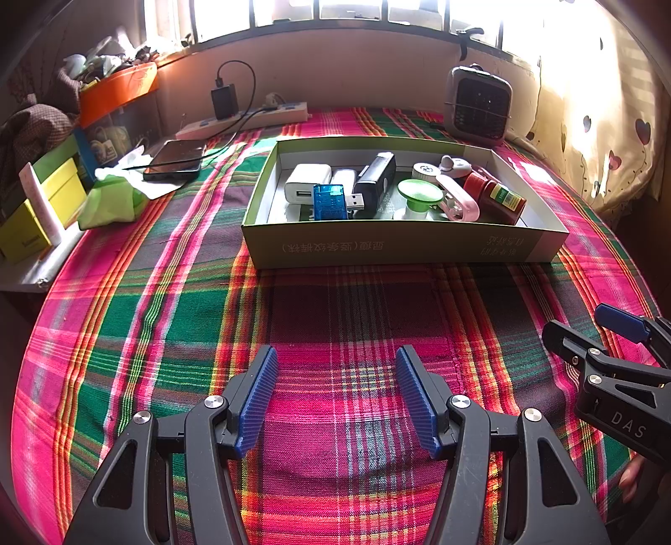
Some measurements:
Distance of pixel (339, 313) from the lens? Give it in m. About 0.142 m.
Based on this photo, what's the distance between pixel (339, 313) and pixel (289, 418)? Give it in m. About 0.063 m.
From where this photo was taken, how far away is pixel (319, 128)? Give it in m. About 0.356 m.
What's the distance from my viewpoint to pixel (289, 418)? Give it in m. About 0.106 m.
